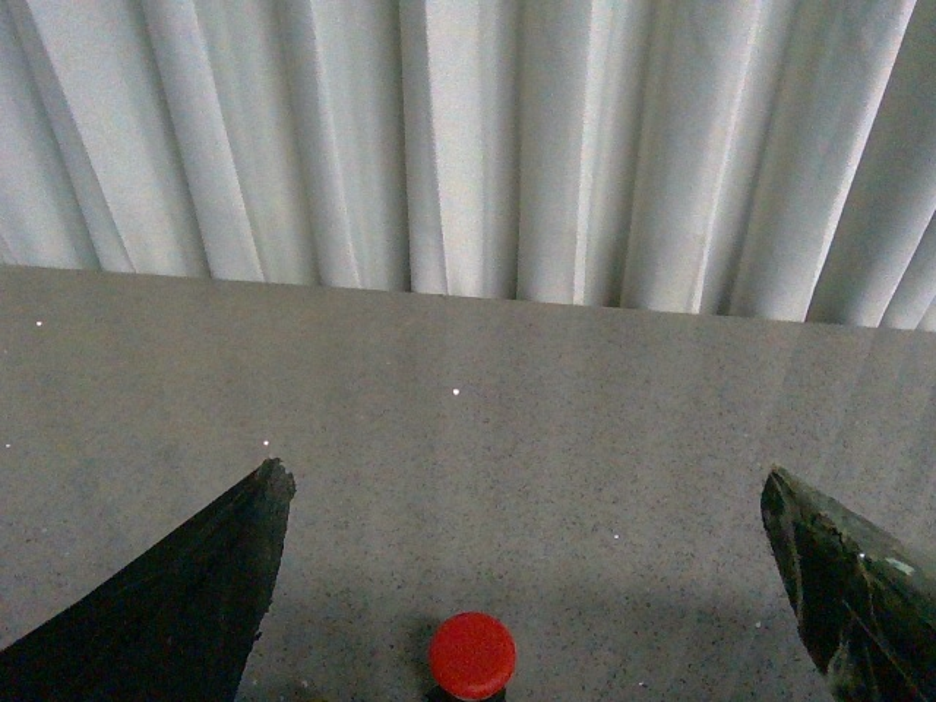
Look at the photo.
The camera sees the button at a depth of 24.8 cm.
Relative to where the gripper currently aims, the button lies 0.6 cm to the left and 16.4 cm down.
